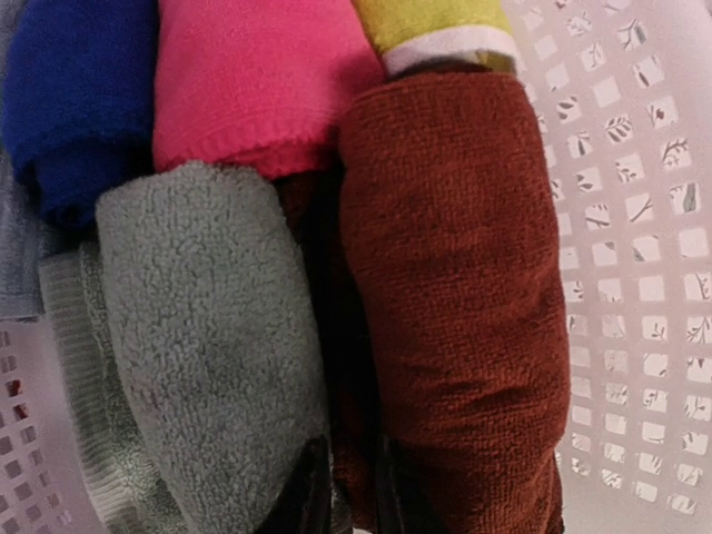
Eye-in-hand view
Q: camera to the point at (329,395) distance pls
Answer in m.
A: 0.097 m
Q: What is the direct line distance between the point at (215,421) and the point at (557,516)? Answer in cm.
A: 10.4 cm
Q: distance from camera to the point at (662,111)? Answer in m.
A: 0.063 m
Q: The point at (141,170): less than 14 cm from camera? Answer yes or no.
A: yes
